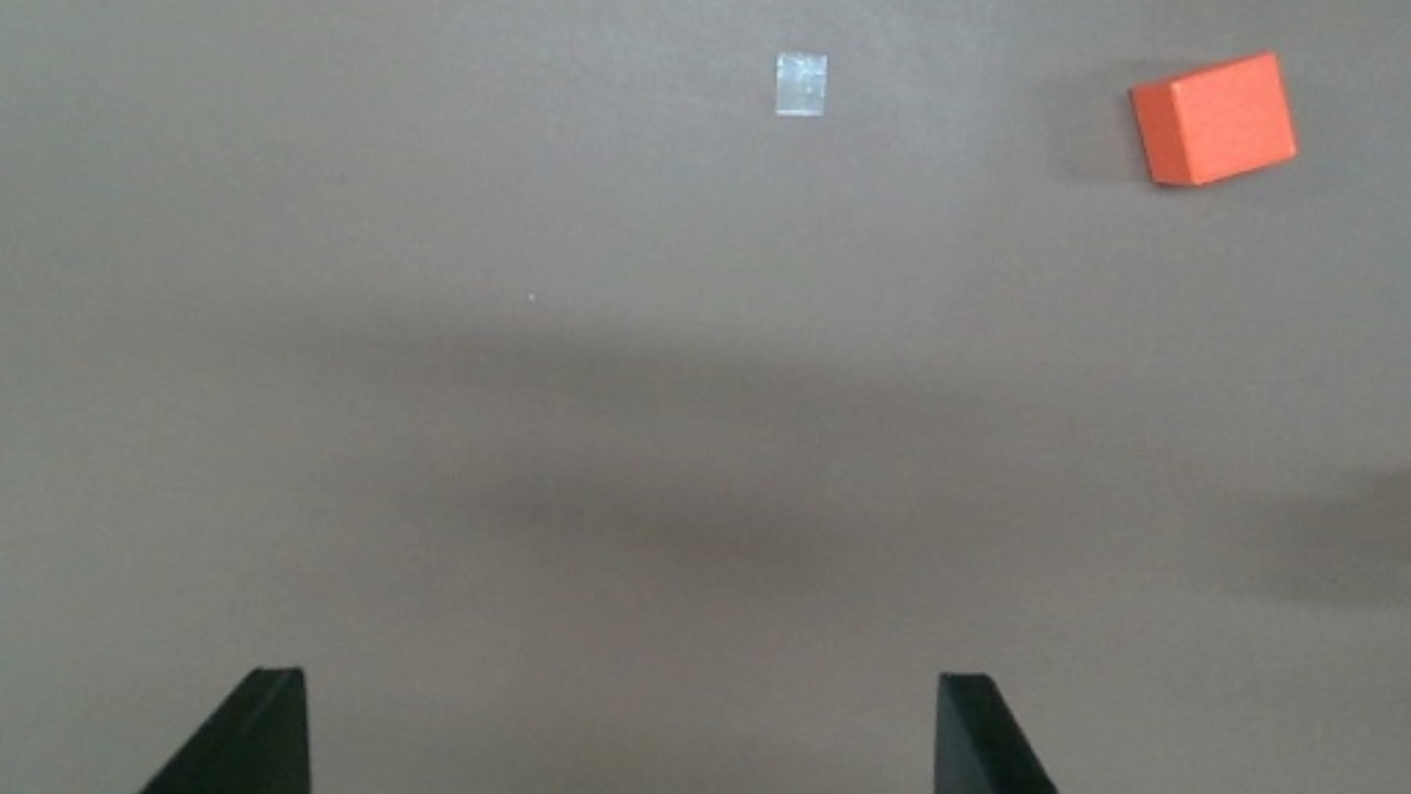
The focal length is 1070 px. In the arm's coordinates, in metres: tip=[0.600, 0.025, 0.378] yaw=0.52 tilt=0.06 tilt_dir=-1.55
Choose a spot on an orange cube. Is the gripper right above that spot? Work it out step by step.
Orange cube: pixel (1213, 119)
Going straight down, the gripper lands at: (695, 306)
Offset right in the picture ≈ 0.241 m
Offset up in the picture ≈ 0.088 m
Picture right, in the arm's axes = (cos(yaw), sin(yaw)) = (cos(0.52), sin(0.52)) = (0.868, 0.497)
Picture up, in the arm's axes = (-sin(yaw), cos(yaw)) = (-0.497, 0.868)
Move = offset right × picture right + offset up × picture up = 0.241 × (0.868, 0.497) + 0.088 × (-0.497, 0.868) = (0.165, 0.196) m
New position = tip + move = (0.600, 0.025) + (0.165, 0.196) = (0.765, 0.221) m
Length of the move = √(0.165² + 0.196²) = 0.256 m
Lined up (within 0.02 m)? 0.256 ≥ 0.02, so no
